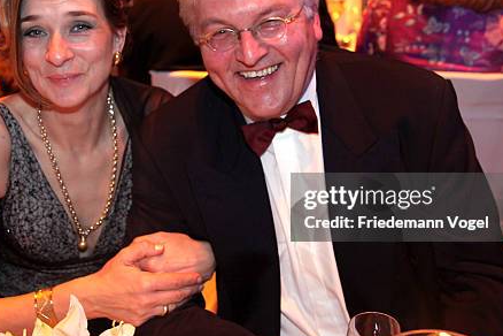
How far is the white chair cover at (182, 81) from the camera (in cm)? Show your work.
Endpoints: (150, 76), (207, 75)
Actual size ≈ 20.3 cm
Size in pixels = sqrt((207 - 150)^2 + (76 - 75)^2) = 57 px
Focal length ≈ 760 px
Depth = focal length * actual size / size in pixels = 760 * 20.3 / 57 = 270.7 cm
